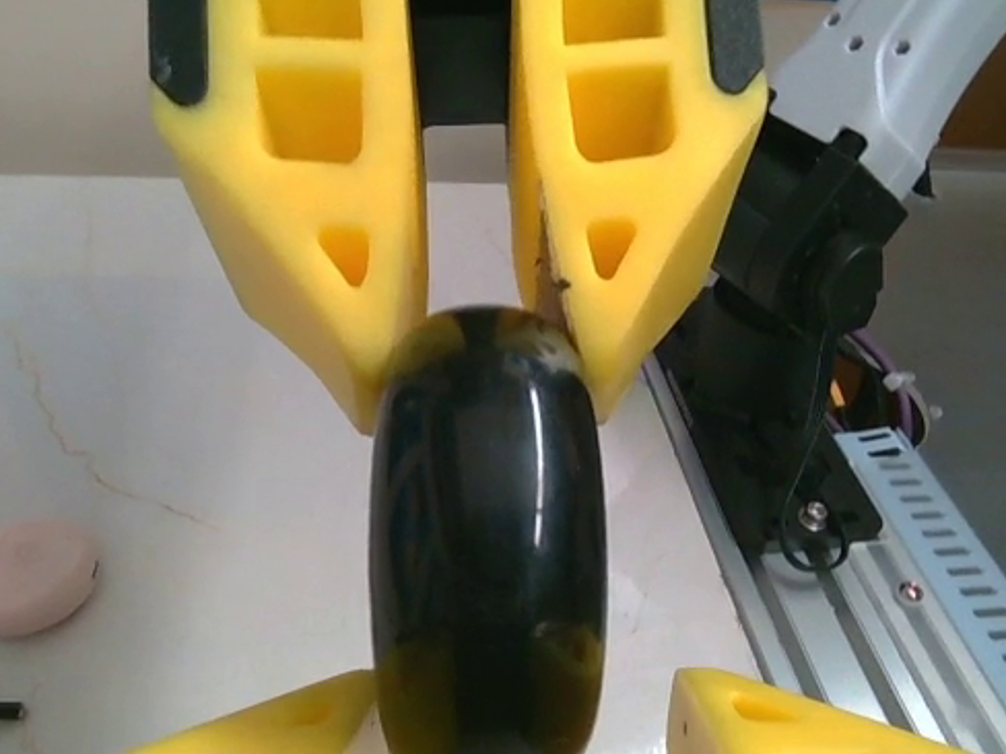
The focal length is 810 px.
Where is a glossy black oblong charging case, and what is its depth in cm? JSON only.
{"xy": [489, 503], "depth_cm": 6.7}
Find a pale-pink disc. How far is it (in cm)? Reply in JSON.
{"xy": [21, 577], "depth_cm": 29.4}
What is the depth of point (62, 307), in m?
0.45
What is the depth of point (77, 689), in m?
0.28
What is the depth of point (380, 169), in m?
0.08
